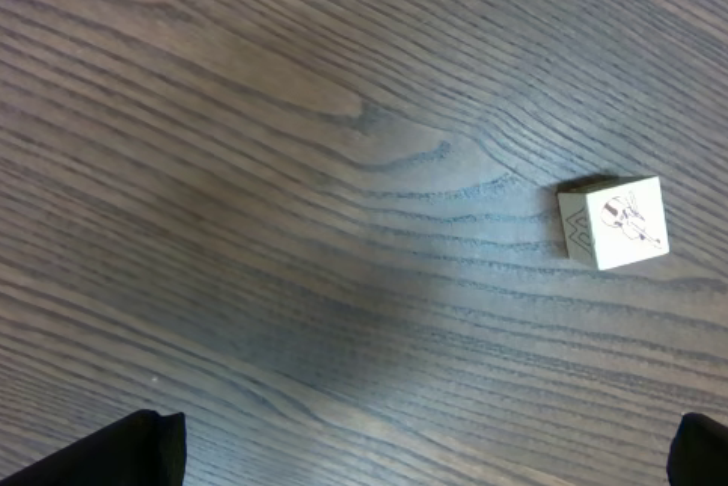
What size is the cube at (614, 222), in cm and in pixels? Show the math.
Actual size ≈ 3.3 cm
Edge pixels: (607, 181), (622, 264)
Size in the image = √((622 − 607)² + (264 − 181)²) = 84 px
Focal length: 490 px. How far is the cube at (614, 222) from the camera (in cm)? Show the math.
Depth = focal length × actual size / size in the image = 490 × 3.3 / 84 = 19.2 cm
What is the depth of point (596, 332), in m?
0.23
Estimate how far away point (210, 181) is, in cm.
20.1
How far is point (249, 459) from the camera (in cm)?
22.0
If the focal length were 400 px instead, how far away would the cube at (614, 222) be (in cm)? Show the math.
Depth = focal length × actual size / size in the image = 400 × 3.3 / 84 = 15.7 cm
